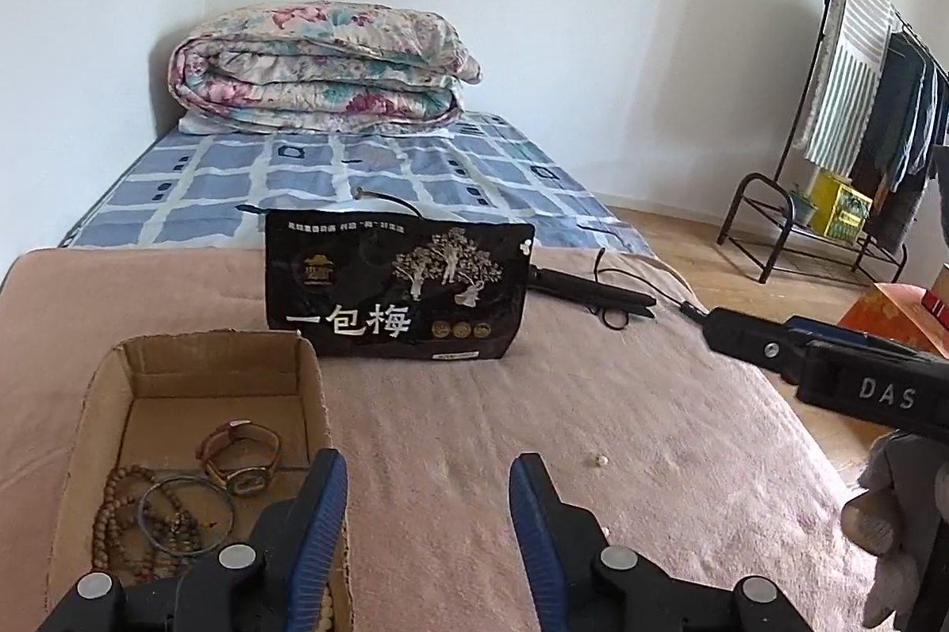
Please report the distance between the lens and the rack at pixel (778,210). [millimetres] Close to 1669mm.
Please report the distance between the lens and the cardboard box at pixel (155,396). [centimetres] 37cm or so.
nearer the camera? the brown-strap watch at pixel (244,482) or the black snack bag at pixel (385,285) The brown-strap watch, I think.
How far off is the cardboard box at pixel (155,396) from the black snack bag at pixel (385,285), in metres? Around 0.22m, point to point.
